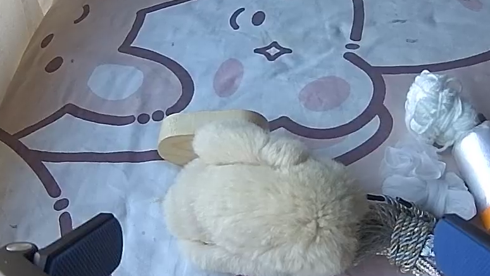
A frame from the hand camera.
If the screen darkens row by row starting at the top, which of the cream fluffy plush or the white yarn ball goes dark first?
the white yarn ball
For someone standing opposite the camera and facing it, is the white yarn ball to their left or right of the cream fluffy plush?
left
Would shifting the cream fluffy plush a little to the right in the picture bring it closer to the white yarn ball there?
yes
